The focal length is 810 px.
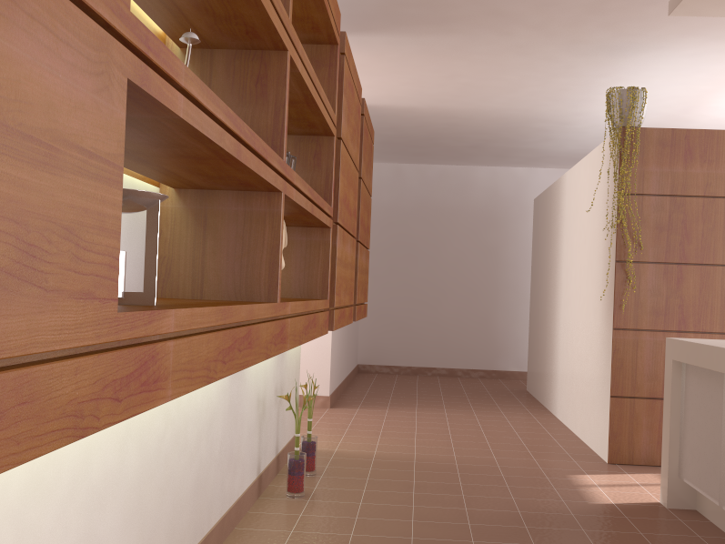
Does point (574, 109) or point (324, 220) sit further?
point (574, 109)

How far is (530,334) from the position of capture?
8241 millimetres

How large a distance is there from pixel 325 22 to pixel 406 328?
6969 millimetres

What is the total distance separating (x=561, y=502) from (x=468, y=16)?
261 centimetres

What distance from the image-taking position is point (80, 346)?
2.68 feet

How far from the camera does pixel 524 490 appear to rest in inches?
157

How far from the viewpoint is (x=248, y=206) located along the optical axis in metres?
1.95

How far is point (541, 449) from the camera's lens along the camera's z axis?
509 cm

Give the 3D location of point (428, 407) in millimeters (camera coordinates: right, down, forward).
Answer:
(566, 1152, 6846)

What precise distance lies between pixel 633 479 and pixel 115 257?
401cm

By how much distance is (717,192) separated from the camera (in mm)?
4716

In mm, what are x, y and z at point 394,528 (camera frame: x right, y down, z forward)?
(130, 1047, 3279)

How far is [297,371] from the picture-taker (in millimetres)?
4760

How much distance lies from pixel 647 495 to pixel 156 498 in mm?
2696

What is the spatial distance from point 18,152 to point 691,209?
15.2ft

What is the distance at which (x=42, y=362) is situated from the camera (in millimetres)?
751

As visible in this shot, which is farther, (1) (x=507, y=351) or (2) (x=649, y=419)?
(1) (x=507, y=351)

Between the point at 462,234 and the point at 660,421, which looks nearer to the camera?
the point at 660,421

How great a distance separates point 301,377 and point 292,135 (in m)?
3.84

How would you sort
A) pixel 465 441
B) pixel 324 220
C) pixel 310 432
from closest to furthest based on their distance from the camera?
pixel 324 220 → pixel 310 432 → pixel 465 441

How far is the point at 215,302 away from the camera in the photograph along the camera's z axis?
168 centimetres

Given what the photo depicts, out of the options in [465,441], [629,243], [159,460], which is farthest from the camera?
[465,441]

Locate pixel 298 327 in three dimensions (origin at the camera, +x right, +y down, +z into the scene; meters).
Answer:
(-0.18, 0.16, 2.28)
